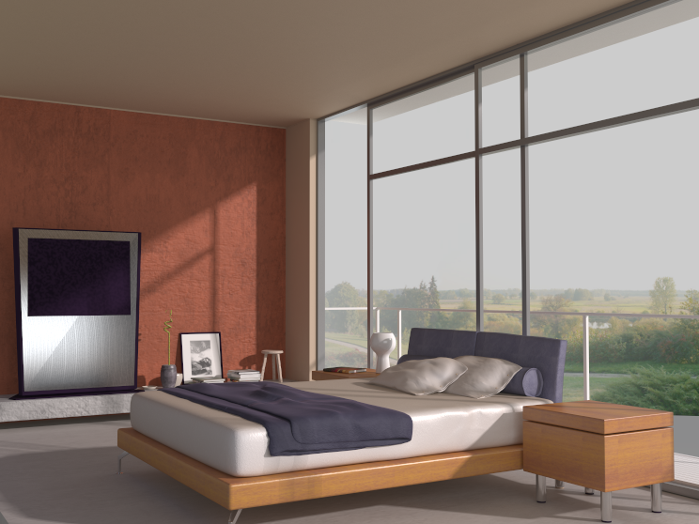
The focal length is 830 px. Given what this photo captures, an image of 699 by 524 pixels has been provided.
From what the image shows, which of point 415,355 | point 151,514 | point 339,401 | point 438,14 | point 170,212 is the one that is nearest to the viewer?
point 151,514

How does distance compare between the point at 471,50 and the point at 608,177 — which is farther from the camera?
the point at 608,177

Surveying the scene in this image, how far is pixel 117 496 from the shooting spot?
5.08 m

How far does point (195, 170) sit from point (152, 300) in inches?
58.7

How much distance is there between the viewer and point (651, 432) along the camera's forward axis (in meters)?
4.67

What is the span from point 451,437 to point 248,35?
10.8 feet

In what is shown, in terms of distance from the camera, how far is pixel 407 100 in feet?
27.2

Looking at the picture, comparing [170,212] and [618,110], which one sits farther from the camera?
[618,110]

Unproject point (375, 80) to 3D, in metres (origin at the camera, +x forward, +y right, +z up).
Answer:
(7.50, 0.23, 1.64)

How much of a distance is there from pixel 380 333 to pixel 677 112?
295 centimetres

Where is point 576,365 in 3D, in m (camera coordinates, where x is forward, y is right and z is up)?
(25.01, 6.78, -3.10)

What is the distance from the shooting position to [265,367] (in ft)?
30.8

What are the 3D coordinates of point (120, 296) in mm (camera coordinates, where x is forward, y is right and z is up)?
(8120, -2239, -336)

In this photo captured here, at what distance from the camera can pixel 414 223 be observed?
2586cm

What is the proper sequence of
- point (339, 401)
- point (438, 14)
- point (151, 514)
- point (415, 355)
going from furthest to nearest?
point (415, 355), point (438, 14), point (339, 401), point (151, 514)

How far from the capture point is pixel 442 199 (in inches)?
1015

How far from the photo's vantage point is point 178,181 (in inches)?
351

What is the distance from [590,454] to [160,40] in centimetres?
425

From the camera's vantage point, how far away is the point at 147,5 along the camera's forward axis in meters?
5.52

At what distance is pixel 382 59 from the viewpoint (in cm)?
683

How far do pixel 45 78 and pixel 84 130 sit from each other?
107 centimetres

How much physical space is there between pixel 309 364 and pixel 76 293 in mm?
2569

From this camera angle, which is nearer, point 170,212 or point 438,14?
point 438,14
